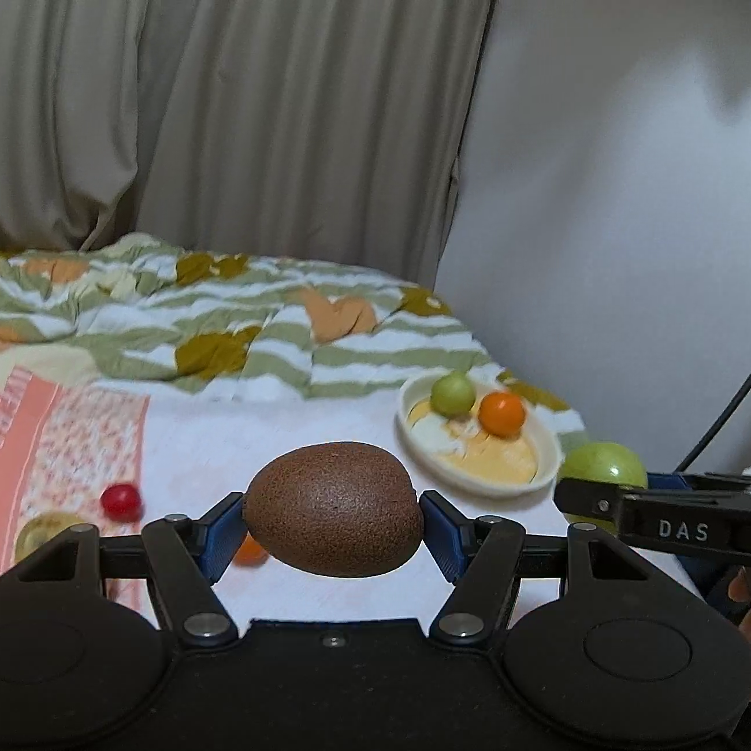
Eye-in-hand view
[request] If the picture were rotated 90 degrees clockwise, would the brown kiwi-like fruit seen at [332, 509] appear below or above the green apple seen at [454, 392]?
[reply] above
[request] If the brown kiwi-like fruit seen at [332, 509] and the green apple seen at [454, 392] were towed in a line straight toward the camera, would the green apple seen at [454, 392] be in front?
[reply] no
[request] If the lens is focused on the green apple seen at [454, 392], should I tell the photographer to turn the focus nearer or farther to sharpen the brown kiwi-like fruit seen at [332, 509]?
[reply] nearer
